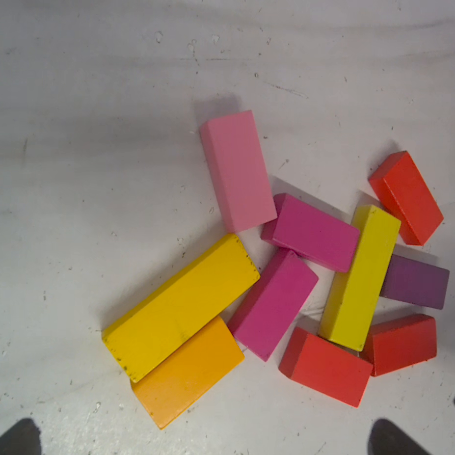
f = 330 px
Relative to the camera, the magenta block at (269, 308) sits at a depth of 20 cm.
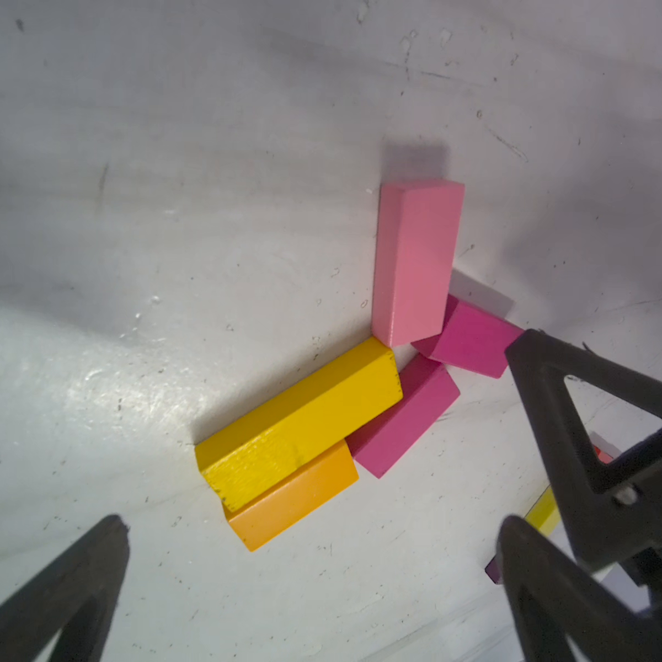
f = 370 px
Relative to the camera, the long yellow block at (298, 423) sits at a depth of 15 cm.
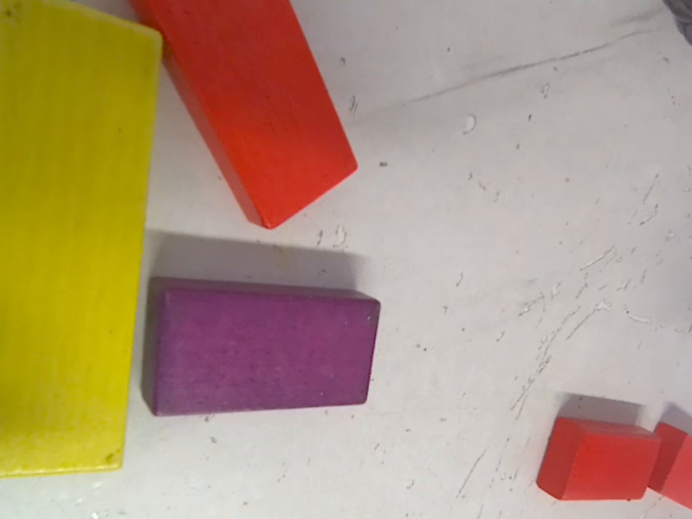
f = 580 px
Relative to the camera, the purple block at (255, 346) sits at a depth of 14 cm.
